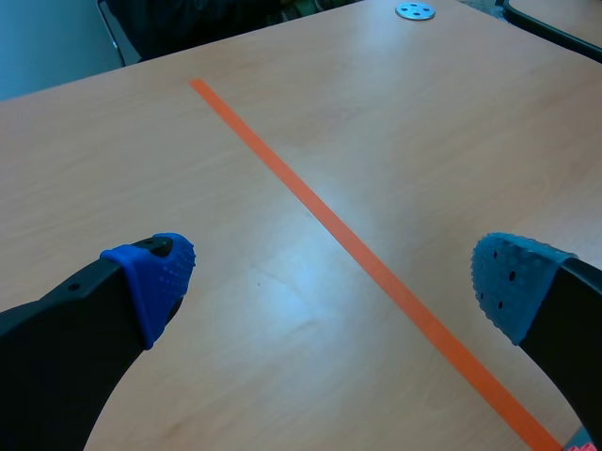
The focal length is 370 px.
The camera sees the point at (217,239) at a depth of 0.366 m.
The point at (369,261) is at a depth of 0.352 m.
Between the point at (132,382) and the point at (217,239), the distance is 0.145 m.
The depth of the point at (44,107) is 0.488 m.
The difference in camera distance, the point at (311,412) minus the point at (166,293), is 0.173 m.
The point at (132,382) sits 0.283 m from the camera.
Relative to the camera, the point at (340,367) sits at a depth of 0.293 m.
